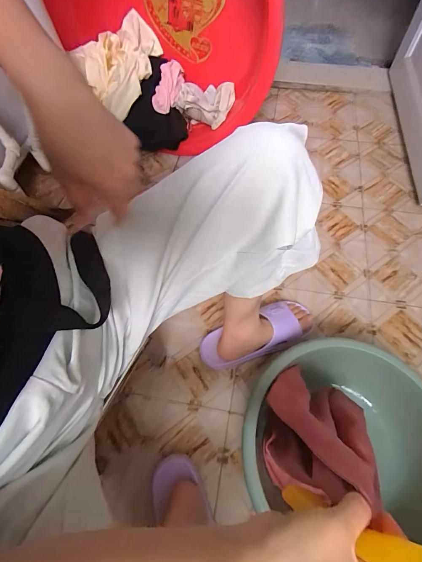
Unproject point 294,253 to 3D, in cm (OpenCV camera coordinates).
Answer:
(12.8, -4.6, 42.7)

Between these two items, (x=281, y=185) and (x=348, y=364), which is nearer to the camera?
(x=281, y=185)

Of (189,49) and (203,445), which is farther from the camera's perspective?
(189,49)

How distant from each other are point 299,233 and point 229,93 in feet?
2.392

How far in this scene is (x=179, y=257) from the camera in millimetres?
374

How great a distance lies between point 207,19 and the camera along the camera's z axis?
30.96 inches

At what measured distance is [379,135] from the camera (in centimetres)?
92.4

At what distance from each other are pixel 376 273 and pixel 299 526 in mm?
646

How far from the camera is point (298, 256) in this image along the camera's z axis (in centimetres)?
43.4

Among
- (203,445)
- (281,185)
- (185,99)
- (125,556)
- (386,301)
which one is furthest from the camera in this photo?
(185,99)

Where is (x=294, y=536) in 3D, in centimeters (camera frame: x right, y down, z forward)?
(6.3, 18.4, 23.0)

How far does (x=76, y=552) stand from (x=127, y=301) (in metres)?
0.237

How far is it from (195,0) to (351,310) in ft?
3.144

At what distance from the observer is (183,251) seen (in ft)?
1.211

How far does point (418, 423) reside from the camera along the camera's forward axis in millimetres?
513

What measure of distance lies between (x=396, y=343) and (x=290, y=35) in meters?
1.460

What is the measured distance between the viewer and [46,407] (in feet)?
0.943

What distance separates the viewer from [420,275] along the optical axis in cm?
70.7

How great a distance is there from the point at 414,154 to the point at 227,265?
32.68 inches

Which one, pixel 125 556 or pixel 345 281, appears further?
pixel 345 281

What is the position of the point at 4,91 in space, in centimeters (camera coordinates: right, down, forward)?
(-55.1, -52.1, 77.2)

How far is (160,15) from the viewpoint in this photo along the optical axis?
31.80 inches

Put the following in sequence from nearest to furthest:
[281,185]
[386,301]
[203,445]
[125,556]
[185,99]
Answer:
[125,556] → [281,185] → [203,445] → [386,301] → [185,99]
